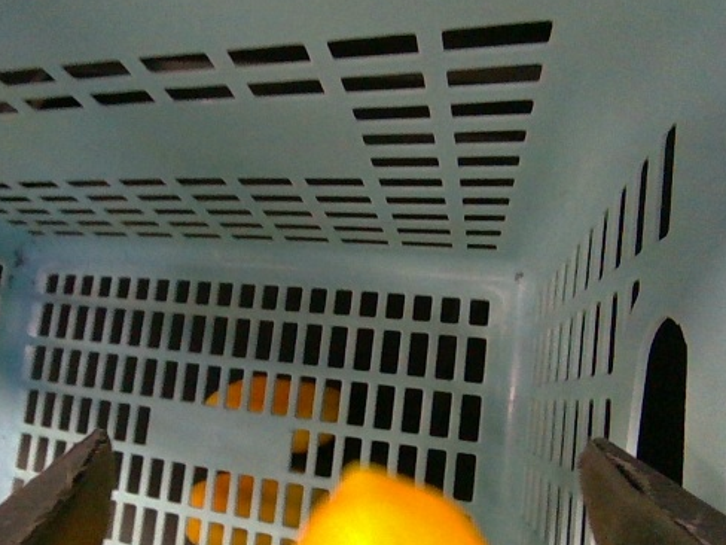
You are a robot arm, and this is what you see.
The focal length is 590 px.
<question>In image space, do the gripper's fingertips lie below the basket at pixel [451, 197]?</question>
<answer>yes</answer>
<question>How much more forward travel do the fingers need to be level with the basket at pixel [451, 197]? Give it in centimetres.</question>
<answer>14.3 centimetres</answer>
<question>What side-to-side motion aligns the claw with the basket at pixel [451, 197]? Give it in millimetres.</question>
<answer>right 50 millimetres</answer>
